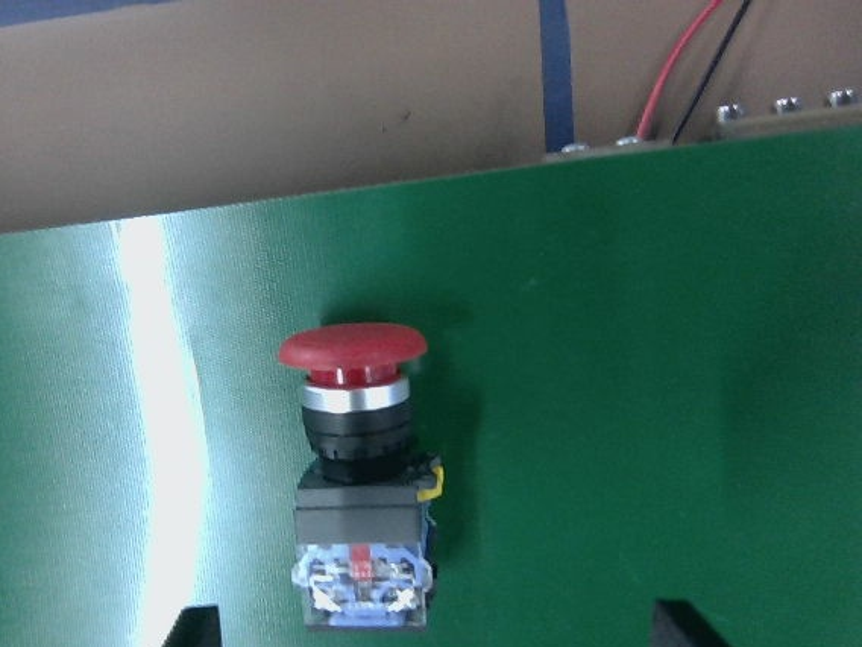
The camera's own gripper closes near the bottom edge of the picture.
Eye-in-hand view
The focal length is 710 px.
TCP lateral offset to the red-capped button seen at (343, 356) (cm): 2.1 to the left
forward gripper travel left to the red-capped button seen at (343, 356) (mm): 22
